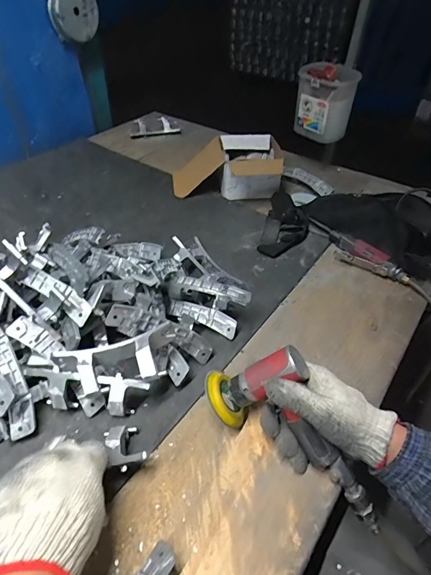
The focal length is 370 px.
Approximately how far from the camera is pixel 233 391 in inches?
17.30

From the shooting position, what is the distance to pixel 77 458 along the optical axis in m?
0.333

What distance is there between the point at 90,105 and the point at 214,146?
0.516 meters

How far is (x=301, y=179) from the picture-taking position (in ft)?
3.028

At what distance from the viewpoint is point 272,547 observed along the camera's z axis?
37.1 centimetres

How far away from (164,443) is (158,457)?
18 mm

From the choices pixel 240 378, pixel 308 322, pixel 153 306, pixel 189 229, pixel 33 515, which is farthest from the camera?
pixel 189 229

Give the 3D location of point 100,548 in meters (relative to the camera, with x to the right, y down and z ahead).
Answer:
(-0.115, 0.262, 0.368)

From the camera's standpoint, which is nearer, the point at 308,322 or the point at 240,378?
the point at 240,378

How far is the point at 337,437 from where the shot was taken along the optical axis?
381 mm

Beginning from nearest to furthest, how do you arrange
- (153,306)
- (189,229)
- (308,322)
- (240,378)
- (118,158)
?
(240,378) < (153,306) < (308,322) < (189,229) < (118,158)

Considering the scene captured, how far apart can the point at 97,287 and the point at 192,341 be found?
5.99 inches

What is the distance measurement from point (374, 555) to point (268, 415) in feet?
0.670

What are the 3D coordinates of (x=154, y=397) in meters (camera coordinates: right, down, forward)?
(-0.082, 0.147, 0.491)

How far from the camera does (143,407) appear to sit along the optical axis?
48.1cm

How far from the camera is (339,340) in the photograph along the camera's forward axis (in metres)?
0.576

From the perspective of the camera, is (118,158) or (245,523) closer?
(245,523)

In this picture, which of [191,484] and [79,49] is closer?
[191,484]

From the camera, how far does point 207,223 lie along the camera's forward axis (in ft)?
2.544

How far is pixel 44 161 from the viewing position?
3.247ft

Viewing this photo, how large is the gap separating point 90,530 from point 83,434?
167 millimetres

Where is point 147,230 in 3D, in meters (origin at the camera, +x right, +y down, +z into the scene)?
(-0.144, -0.123, 0.784)

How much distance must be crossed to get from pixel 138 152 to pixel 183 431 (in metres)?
0.816
